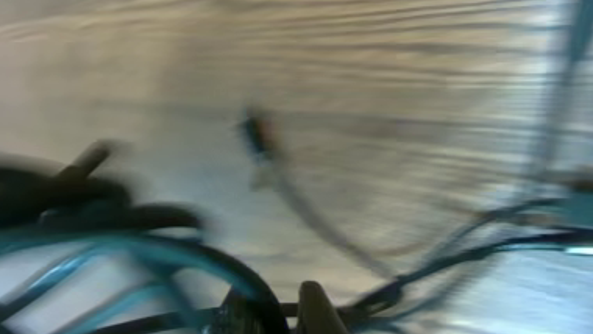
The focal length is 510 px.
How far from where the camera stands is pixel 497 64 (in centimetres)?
20.1

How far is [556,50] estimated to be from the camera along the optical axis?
186mm

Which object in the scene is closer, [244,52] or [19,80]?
[244,52]

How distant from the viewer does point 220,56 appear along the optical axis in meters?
0.30

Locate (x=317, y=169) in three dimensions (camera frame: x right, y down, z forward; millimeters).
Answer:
(11, 1, 281)

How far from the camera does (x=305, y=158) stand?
284mm

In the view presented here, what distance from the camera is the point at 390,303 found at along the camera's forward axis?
0.28 metres

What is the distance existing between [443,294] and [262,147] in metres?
0.13

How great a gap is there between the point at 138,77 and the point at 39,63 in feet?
0.52

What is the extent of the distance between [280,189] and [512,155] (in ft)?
0.46

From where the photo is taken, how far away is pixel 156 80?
0.35m

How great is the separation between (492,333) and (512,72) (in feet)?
0.40

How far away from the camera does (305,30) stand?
10.08 inches

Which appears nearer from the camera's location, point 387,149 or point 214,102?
point 387,149

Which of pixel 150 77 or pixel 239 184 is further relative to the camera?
pixel 150 77

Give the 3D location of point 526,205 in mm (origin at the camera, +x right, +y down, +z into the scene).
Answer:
(96, 15, 213)

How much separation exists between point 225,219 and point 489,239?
0.18 meters

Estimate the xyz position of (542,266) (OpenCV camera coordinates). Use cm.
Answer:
(10.3, 4.1, 21.7)

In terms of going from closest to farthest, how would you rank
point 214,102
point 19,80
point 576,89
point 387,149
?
point 576,89, point 387,149, point 214,102, point 19,80

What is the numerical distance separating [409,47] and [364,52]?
0.079 feet

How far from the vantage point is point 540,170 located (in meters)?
0.20

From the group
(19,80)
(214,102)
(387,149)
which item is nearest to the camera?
(387,149)

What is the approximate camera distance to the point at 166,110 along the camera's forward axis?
1.166 ft
